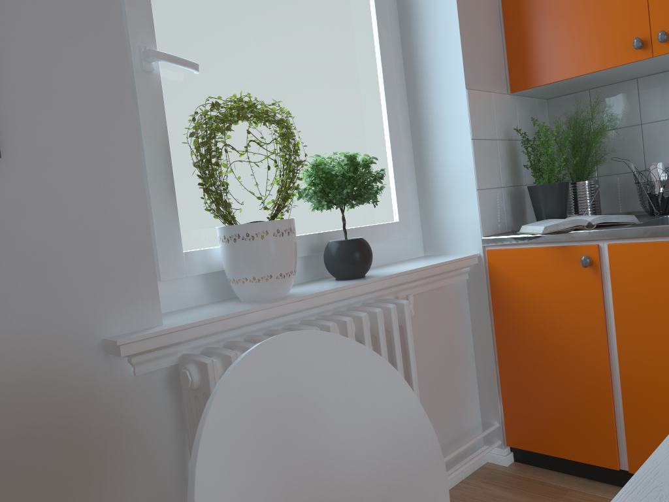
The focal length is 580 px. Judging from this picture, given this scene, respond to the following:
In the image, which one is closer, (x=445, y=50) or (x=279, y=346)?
(x=279, y=346)

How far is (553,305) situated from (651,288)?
1.04ft

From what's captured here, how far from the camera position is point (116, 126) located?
50.4 inches

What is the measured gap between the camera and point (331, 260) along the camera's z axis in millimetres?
1777

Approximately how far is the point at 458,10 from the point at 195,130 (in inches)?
46.6

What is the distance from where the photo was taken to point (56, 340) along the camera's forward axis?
1.17m

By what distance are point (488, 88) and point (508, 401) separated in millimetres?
1192

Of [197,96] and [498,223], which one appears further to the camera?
[498,223]

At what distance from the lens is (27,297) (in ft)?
3.73

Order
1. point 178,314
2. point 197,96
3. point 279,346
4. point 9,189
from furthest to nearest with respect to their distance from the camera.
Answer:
point 197,96
point 178,314
point 9,189
point 279,346

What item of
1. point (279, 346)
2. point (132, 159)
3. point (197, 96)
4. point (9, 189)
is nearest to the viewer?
point (279, 346)

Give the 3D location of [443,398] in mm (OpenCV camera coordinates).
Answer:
(456, 553, 2083)

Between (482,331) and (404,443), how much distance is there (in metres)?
1.50

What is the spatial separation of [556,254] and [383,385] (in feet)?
4.49

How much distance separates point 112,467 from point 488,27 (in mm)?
2010

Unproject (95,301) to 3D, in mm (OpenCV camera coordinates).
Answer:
(-471, 120, 1227)

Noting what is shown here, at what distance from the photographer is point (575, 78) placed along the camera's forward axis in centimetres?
218

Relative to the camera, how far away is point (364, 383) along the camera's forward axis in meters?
0.78

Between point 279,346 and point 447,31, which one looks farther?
point 447,31

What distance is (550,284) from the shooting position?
6.51 feet

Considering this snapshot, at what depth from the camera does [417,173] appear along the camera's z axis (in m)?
2.32

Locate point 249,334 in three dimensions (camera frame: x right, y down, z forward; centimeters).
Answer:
(-17, 23, 149)

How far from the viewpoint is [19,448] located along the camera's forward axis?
1.11m
